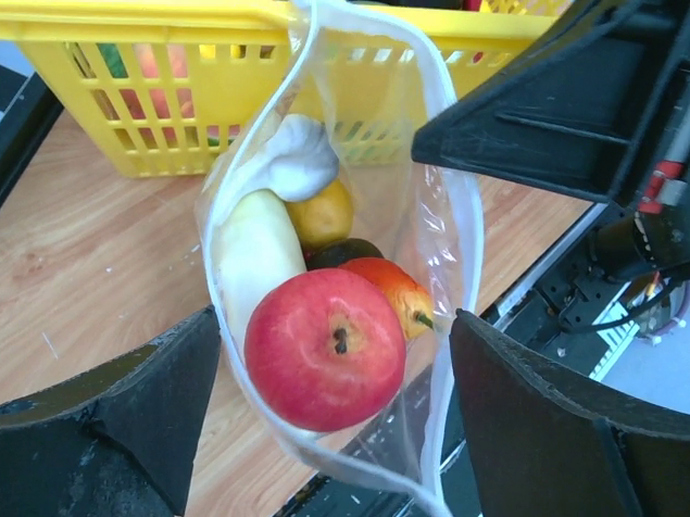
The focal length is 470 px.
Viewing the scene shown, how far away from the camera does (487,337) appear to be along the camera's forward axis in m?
0.12

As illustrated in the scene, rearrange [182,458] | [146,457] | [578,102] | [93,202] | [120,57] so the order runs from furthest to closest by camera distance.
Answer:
[93,202] → [120,57] → [578,102] → [182,458] → [146,457]

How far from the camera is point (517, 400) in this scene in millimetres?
96

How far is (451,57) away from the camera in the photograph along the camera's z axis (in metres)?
0.27

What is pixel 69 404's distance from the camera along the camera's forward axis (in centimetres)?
7.3

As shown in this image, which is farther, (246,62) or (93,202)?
(93,202)

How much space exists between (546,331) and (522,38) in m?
0.32

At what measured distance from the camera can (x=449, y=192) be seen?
20.9cm

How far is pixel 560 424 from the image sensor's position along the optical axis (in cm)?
7.8

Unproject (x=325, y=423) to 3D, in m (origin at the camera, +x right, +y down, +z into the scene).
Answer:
(-0.008, 0.071, 0.201)

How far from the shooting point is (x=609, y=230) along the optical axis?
1.602 ft

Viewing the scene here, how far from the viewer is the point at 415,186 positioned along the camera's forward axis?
9.14 inches

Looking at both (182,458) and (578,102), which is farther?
(578,102)

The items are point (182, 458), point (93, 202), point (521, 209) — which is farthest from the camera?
point (521, 209)

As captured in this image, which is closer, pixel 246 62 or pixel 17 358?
pixel 246 62

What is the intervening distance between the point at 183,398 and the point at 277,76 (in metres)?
0.20

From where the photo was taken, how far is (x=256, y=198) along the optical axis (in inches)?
11.61

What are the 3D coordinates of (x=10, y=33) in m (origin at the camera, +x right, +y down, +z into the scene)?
(-0.136, -0.091, 0.187)

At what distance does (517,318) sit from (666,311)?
0.19 metres

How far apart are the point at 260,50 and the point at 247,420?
10.95 inches

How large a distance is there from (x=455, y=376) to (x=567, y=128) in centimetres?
10.5

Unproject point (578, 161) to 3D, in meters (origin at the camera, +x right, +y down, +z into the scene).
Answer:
(0.093, -0.039, 0.187)

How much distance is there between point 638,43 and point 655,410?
141 mm
